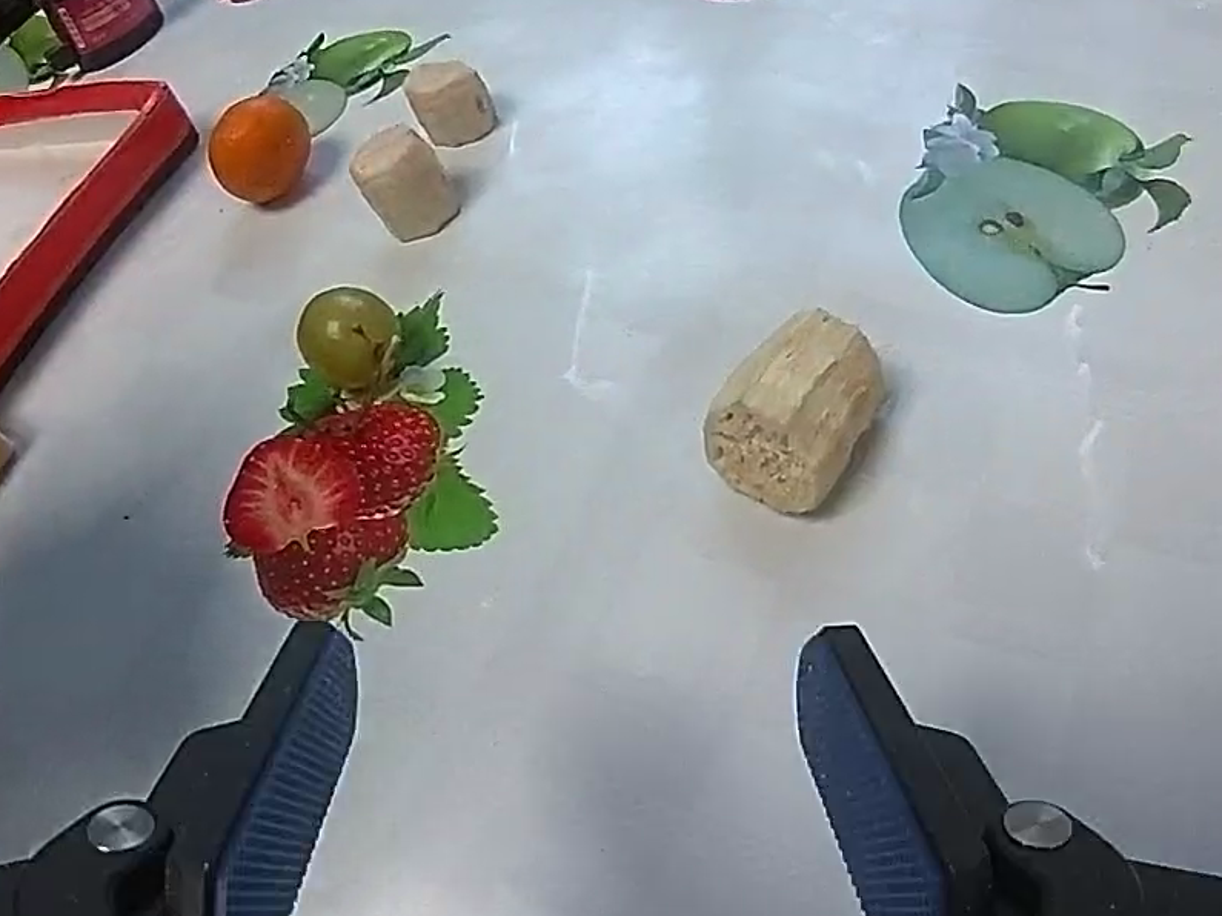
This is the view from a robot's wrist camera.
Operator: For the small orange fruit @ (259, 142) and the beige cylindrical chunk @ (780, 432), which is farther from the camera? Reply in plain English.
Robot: The small orange fruit is more distant.
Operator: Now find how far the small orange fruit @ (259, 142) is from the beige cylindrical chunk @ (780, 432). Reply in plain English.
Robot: It comes to 20.4 centimetres.
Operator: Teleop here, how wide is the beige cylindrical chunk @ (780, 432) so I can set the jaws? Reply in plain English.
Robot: Probably around 2.9 centimetres.
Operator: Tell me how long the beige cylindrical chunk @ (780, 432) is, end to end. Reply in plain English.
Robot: It's 4.1 centimetres long.
